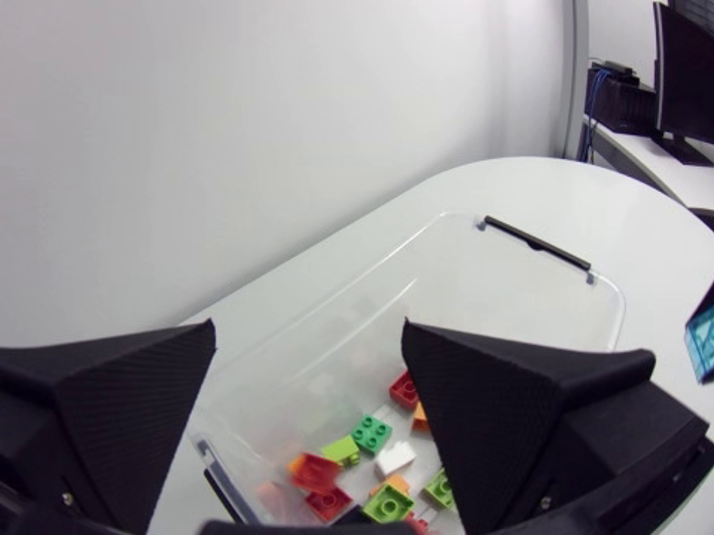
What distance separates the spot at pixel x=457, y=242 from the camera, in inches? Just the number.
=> 12.1
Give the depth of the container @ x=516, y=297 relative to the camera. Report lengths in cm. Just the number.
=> 29.2
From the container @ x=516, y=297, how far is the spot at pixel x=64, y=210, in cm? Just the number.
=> 49.2
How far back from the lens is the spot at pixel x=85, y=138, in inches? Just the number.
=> 10.3
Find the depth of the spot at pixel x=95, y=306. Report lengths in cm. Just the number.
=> 35.5
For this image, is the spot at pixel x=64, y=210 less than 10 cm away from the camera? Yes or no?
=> no
